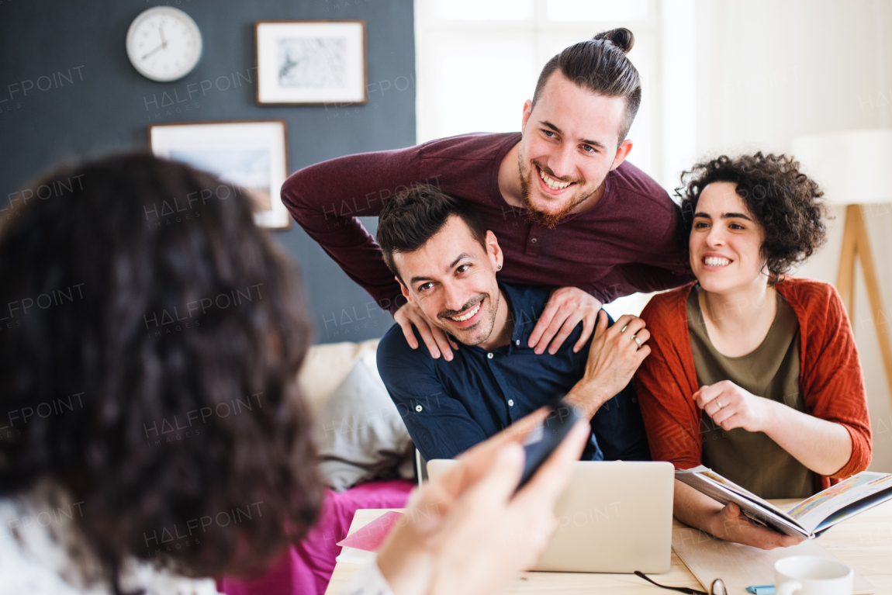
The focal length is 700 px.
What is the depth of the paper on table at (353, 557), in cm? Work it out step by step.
Edge pixels: (339, 554), (373, 557)
Real size ≈ 5.9 cm
Size in pixels = sqrt((373 - 339)^2 + (557 - 554)^2) = 34 px
Depth = focal length * real size / size in pixels = 700 * 5.9 / 34 = 121.5 cm
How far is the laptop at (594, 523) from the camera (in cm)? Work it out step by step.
Edge pixels: (532, 568), (669, 568)
Real size ≈ 22.3 cm
Size in pixels = 669 - 532 = 137 px
Depth = focal length * real size / size in pixels = 700 * 22.3 / 137 = 113.9 cm
